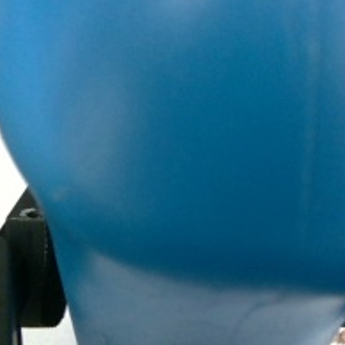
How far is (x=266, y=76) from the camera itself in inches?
1.60

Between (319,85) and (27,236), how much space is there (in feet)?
0.220

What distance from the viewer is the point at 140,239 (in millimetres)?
46

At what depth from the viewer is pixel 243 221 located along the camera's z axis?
0.045 m

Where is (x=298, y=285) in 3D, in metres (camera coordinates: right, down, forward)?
(0.016, 0.014, 0.051)

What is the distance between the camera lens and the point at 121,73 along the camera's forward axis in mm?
41

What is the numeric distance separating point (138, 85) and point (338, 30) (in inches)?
0.84

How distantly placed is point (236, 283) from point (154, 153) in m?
0.020

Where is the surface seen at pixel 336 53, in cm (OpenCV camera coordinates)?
(1.7, -1.2, 4.1)

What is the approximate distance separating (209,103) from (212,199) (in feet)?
0.035

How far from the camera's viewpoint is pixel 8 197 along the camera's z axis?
0.252 meters

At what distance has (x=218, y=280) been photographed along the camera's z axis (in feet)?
0.161

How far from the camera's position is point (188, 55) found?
40mm

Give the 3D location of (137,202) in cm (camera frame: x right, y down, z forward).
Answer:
(-0.4, 0.3, 4.5)

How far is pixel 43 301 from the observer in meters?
0.078

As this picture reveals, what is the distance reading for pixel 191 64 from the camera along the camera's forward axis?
0.040 meters

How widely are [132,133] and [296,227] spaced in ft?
0.072
